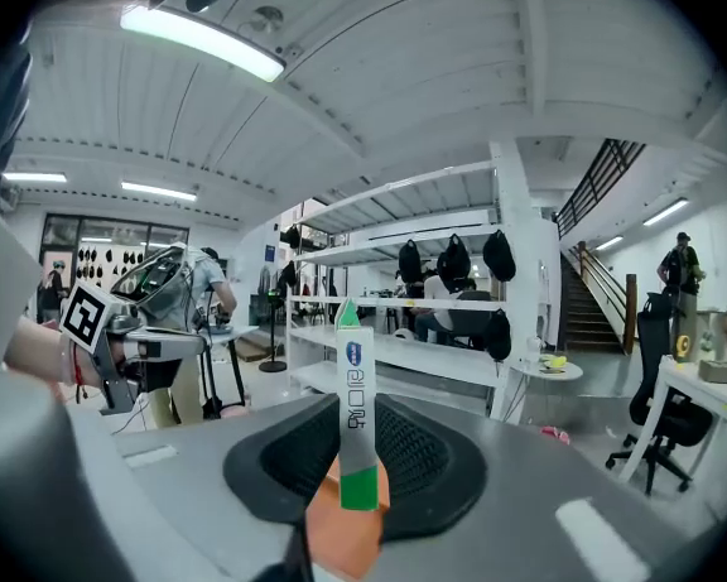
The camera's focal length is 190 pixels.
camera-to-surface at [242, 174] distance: 2.4 m
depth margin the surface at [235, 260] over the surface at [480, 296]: 2.7 m
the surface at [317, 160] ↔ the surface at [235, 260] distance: 3.4 m
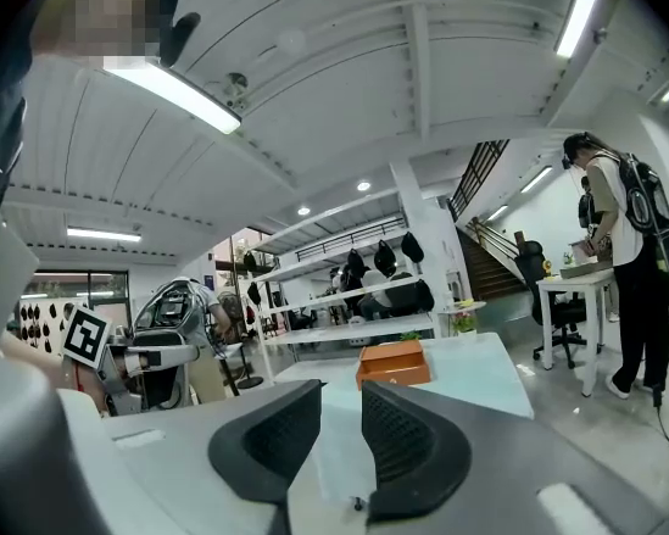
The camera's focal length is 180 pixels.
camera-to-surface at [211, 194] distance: 2.4 m
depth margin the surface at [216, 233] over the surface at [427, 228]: 1.5 m
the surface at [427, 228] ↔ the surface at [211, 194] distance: 3.0 m
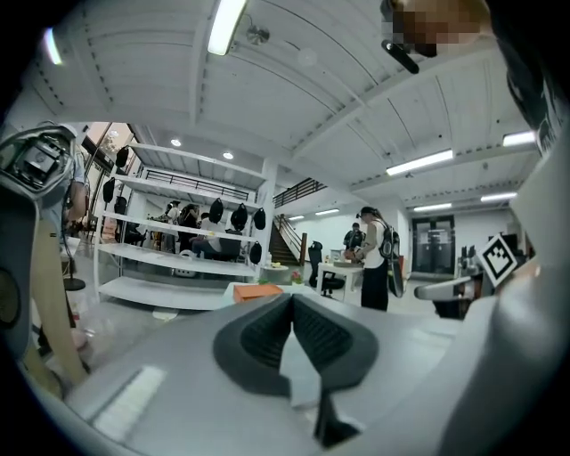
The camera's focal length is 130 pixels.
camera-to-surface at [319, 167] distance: 3.0 m
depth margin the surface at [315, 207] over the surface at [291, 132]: 3.6 m
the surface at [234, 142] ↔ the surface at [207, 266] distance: 2.0 m
